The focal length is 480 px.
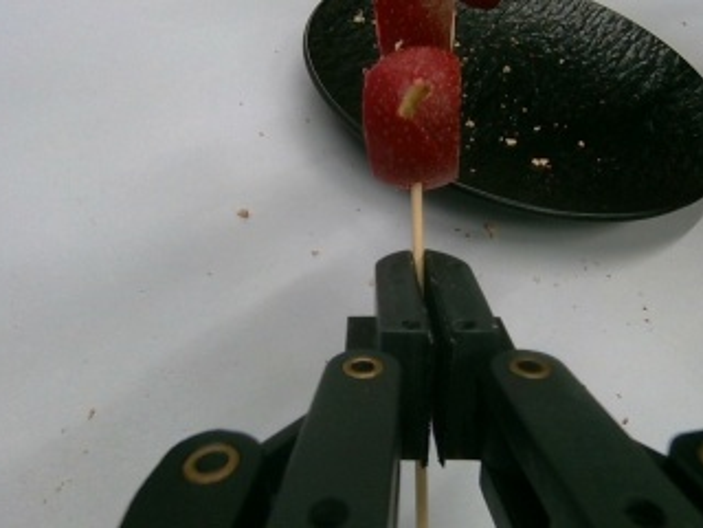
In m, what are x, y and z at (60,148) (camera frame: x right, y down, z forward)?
(-0.116, -0.046, 0.194)

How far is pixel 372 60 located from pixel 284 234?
0.11 meters

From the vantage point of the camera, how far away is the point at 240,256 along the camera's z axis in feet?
0.56

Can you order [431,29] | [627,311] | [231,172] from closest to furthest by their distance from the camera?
[431,29]
[627,311]
[231,172]

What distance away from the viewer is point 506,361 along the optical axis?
0.233ft

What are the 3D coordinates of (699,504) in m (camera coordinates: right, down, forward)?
(0.039, 0.027, 0.052)

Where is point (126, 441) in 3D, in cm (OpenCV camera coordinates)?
(-6.1, 4.8, 13.0)

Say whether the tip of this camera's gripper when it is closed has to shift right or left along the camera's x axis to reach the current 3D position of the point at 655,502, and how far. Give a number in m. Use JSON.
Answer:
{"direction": "right", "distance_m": 0.016}

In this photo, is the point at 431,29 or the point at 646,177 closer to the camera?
the point at 431,29

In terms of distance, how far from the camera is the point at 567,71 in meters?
0.26

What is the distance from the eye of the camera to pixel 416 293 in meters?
0.09

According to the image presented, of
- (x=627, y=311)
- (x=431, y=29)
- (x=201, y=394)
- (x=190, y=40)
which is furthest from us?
(x=190, y=40)

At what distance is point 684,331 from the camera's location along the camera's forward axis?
171mm

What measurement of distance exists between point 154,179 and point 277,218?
0.170 ft

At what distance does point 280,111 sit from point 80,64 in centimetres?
9.8

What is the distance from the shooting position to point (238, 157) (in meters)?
0.20

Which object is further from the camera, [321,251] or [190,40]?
[190,40]

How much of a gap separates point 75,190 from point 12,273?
4.0cm

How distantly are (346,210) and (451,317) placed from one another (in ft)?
0.38

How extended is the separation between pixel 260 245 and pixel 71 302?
0.06 m

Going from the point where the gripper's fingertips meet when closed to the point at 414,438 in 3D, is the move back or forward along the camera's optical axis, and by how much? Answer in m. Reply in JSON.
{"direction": "back", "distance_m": 0.033}

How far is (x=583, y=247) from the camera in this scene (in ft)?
0.63

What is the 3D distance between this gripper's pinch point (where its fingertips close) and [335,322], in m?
0.05

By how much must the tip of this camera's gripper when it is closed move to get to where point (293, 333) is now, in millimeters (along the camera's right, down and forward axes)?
(-33, 15, 42)

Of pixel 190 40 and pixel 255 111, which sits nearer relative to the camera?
pixel 255 111

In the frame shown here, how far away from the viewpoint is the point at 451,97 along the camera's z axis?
0.09 metres

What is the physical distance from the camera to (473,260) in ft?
0.59
